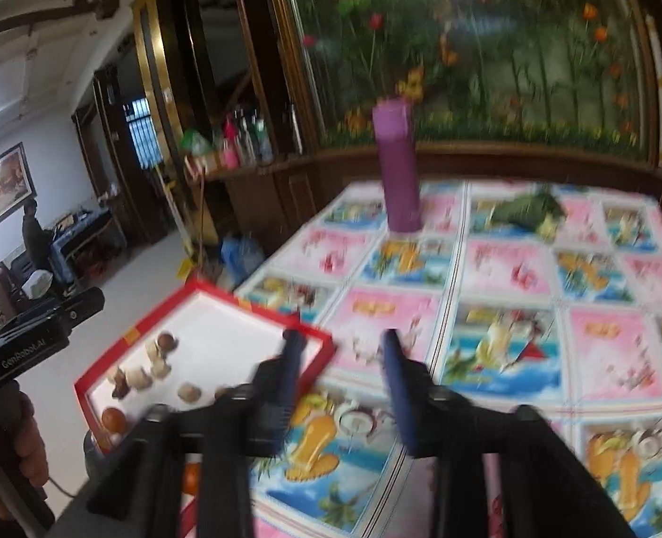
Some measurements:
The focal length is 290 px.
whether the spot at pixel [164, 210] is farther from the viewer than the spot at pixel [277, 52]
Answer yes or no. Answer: Yes
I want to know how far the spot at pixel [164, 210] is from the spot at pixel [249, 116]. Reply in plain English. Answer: About 8.6 ft apart.
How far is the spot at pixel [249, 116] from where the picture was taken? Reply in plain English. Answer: That's 5.3 ft.
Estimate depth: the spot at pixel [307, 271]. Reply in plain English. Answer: Estimated at 1.5 ft.
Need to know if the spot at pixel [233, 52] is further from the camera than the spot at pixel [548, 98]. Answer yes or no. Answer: Yes
